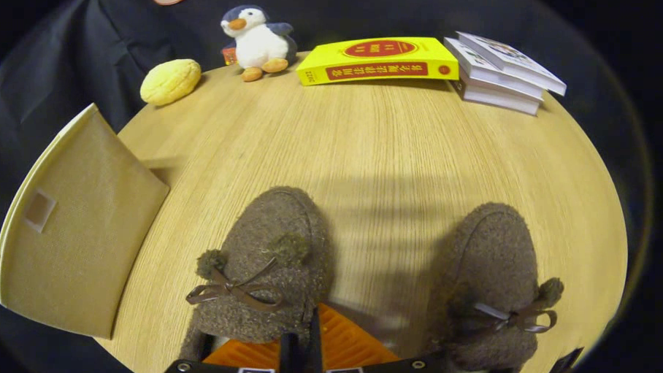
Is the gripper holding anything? No, the gripper doesn't appear to be holding anything.
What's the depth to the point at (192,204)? 10.0 inches
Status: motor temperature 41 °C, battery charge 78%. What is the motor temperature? The motor temperature is 41 °C.
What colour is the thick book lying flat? The thick book is bright yellow with red markings.
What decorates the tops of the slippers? Bows and fuzzy pom-poms
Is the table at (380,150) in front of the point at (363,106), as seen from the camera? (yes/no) Yes
